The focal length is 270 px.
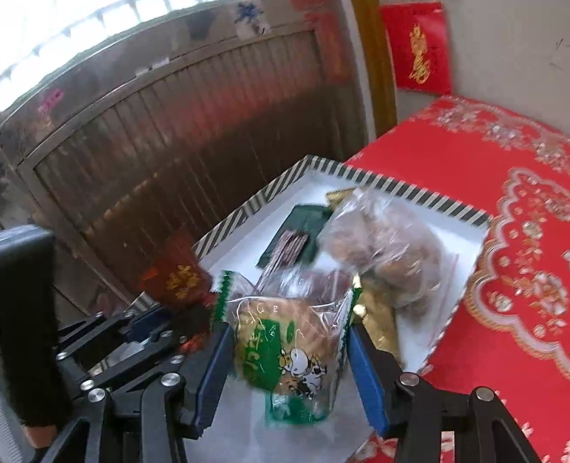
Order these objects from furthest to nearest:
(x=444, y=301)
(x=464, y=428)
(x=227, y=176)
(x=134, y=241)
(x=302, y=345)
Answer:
(x=227, y=176) > (x=134, y=241) > (x=444, y=301) > (x=302, y=345) > (x=464, y=428)

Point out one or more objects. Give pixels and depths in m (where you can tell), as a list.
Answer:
- clear-and-green wrapped bun [288,342]
- red packet [182,279]: 0.163 m
- red patterned tablecloth [553,247]

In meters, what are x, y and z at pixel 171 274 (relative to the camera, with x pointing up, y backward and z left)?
(-0.026, -0.156, 0.072)

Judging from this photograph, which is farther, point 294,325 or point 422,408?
point 294,325

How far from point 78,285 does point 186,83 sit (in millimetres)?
378

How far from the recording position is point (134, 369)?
0.11 m

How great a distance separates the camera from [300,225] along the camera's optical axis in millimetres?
270

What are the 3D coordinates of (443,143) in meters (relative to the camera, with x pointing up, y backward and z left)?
(0.145, -0.352, -0.246)

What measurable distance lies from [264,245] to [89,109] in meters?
0.32

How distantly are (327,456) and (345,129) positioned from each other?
69.0 centimetres

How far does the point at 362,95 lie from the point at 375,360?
2.342 ft

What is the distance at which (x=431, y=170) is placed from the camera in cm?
30.8

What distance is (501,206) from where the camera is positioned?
23.2 centimetres

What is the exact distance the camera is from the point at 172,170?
0.42 meters

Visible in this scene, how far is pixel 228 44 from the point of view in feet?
1.23

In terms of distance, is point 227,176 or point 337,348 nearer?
point 337,348

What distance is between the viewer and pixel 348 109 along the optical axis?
2.099 feet

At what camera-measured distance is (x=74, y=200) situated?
0.31 metres
